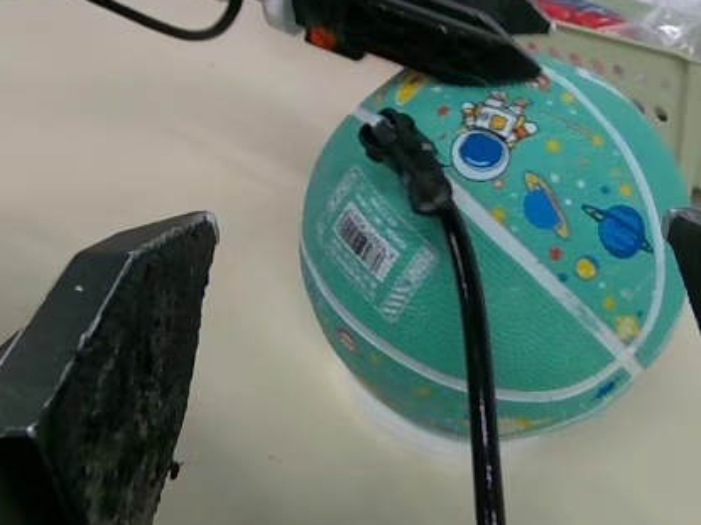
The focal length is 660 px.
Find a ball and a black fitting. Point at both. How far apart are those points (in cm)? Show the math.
Ball: at (546, 265), depth: about 22.8 cm
Black fitting: at (404, 152), depth: about 22.6 cm
Offset across the image: about 6.3 cm
Depth offset = 22.8 - 22.6 = 0.2 cm
Straight-line distance = sqrt(offset across the image^2 + depth offset^2) = sqrt(6.3^2 + 0.2^2) = 6.3 cm
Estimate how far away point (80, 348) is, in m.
0.061
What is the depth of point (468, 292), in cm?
20.9
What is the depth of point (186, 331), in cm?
9.0
